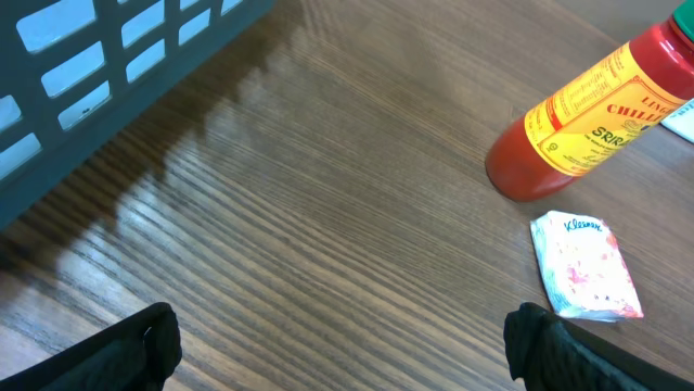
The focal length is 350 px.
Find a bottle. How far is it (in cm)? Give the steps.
Location: (618, 99)
Endpoints: (581, 75), (629, 143)
Size in pixels = sqrt((629 - 581)**2 + (143 - 75)**2) = 83 px
True size ~ 5.1 cm
Distance = focal length * true size / size in pixels = 350 * 5.1 / 83 = 21.5 cm
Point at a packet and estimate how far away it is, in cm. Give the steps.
Location: (587, 278)
Endpoints: (565, 213), (600, 319)
Size in pixels = sqrt((600 - 565)**2 + (319 - 213)**2) = 112 px
True size ~ 7.5 cm
Distance = focal length * true size / size in pixels = 350 * 7.5 / 112 = 23.4 cm
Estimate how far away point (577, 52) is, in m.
0.453
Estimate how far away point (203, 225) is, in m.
0.195
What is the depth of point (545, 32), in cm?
45.2
